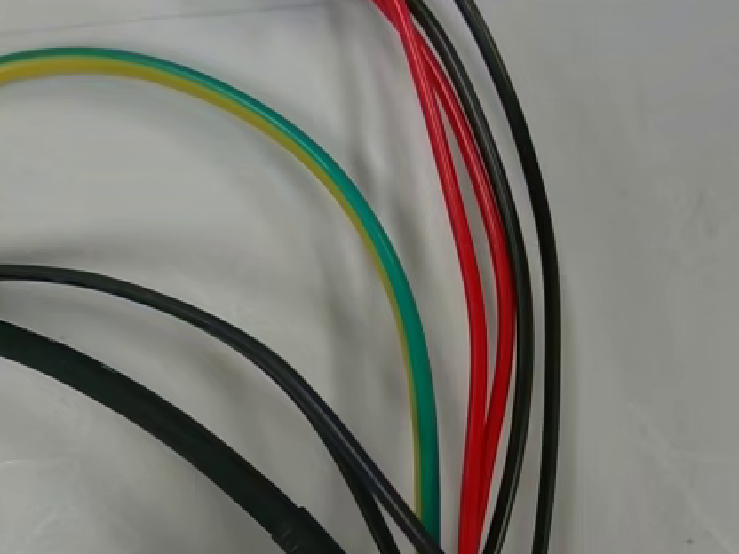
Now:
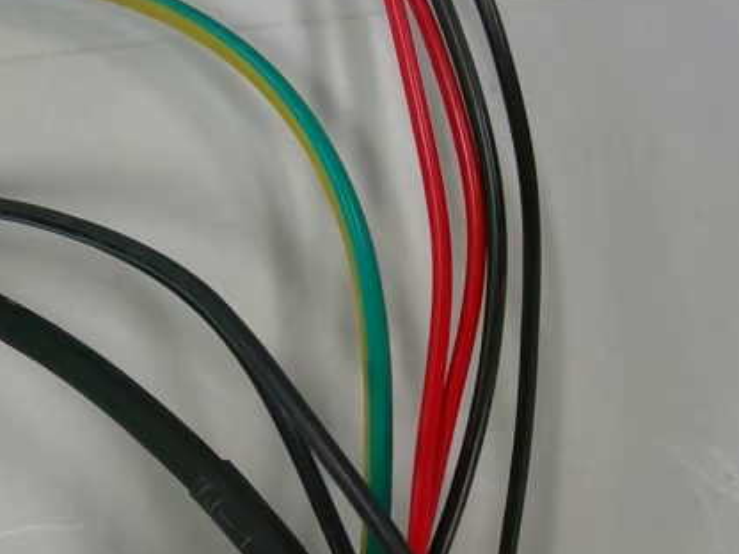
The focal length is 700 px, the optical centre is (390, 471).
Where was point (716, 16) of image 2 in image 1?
[640, 22]
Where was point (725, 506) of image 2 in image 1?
[636, 463]
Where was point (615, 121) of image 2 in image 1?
[547, 114]
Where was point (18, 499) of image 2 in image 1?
[2, 439]
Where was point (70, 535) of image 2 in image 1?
[48, 472]
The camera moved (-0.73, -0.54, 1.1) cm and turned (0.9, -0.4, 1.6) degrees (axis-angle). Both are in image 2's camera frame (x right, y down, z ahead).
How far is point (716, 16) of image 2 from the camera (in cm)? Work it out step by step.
In image 1: (640, 22)
Lens distortion: too large to triangulate
Depth by eye ≈ 9.0 cm
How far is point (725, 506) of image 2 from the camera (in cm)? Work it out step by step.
In image 1: (636, 463)
Lens distortion: small
Without the rotation = (636, 463) rotated by (-0.9, 0.4, -1.6) degrees = (641, 467)
Disparity in x = 641 − 725 = -84 px
Pixels from centre = 641 − 390 = 251 px
Depth = (focal length × move right − pixels from centre × move ahead) ÷ disparity = (700 × (-0.73) − 251 × 1.1) ÷ (-84) = (-511 − 276.1) ÷ (-84) = -787.1 ÷ (-84) = 9.4 cm
